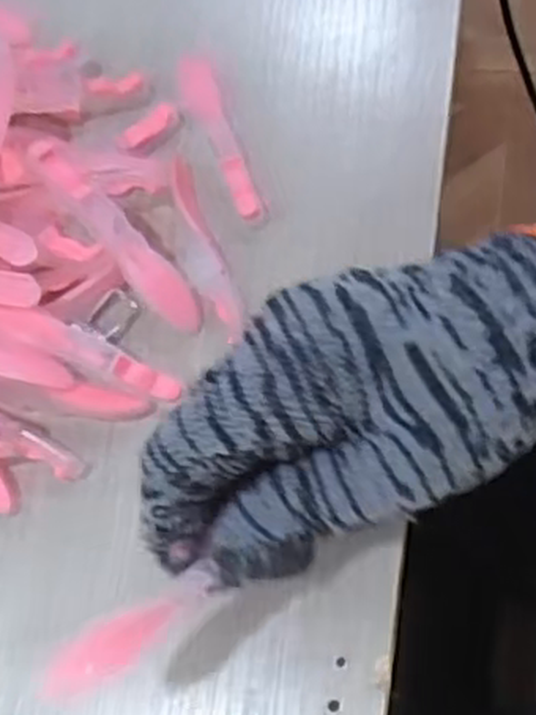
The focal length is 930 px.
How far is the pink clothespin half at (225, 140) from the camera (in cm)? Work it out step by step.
Opposite edges: (187, 58), (249, 222)
Actual size ≈ 6.4 cm
Size in the image = √((249 − 187)² + (222 − 58)²) = 175 px
Distance from the camera = focal length × actual size ÷ size in the image = 930 × 6.4 ÷ 175 = 34.0 cm
